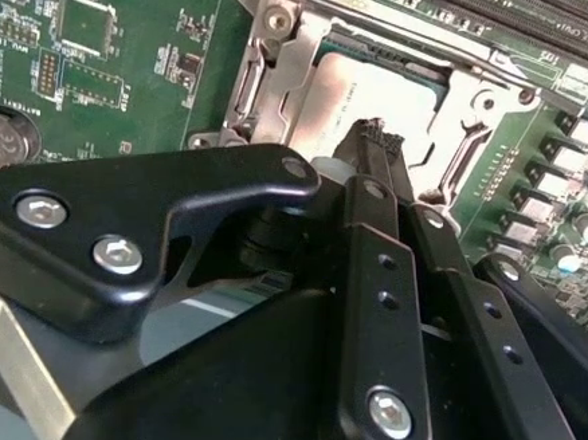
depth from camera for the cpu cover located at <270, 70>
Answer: About 16.3 cm
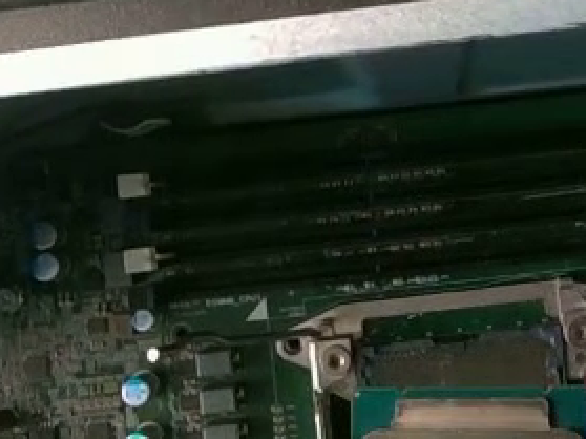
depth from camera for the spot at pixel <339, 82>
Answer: About 22.3 cm
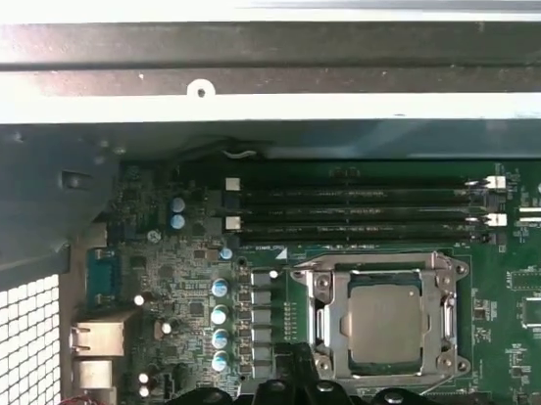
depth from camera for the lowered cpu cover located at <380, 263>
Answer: About 22.1 cm
